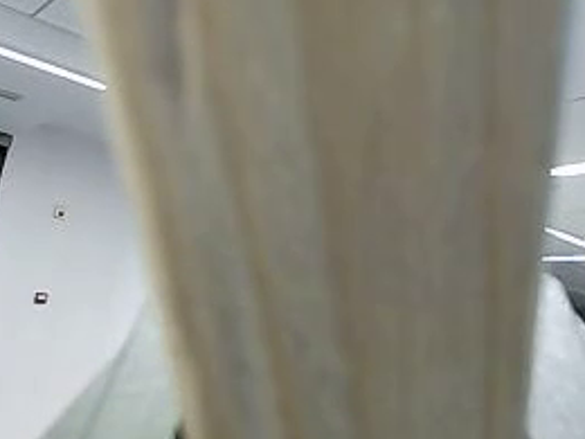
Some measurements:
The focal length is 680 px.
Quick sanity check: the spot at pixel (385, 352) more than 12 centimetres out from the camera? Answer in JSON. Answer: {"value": false}
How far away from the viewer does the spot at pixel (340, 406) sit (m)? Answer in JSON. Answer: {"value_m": 0.055}
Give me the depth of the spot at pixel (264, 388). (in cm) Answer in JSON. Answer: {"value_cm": 5.5}
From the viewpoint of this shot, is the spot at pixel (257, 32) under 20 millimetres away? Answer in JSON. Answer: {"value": false}
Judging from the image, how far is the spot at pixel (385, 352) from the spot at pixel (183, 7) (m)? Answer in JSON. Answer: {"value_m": 0.029}
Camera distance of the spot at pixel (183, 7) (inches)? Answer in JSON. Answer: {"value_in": 1.9}
